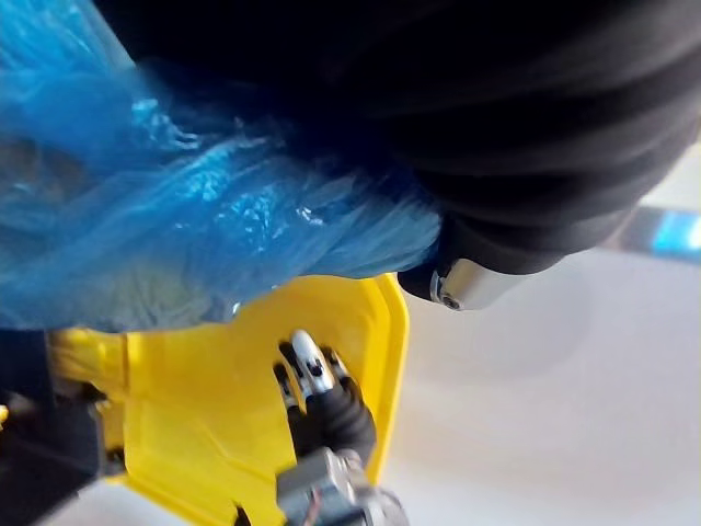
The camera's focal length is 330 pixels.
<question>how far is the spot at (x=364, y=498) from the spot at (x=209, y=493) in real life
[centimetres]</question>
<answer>22.7</answer>
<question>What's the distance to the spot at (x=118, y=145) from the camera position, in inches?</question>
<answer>2.7</answer>
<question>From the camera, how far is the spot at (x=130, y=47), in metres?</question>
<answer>0.068</answer>
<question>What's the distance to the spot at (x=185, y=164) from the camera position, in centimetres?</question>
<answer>7.2</answer>
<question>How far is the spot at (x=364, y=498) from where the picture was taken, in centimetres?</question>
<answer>18.1</answer>
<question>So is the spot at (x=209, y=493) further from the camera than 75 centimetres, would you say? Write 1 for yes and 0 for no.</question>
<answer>0</answer>
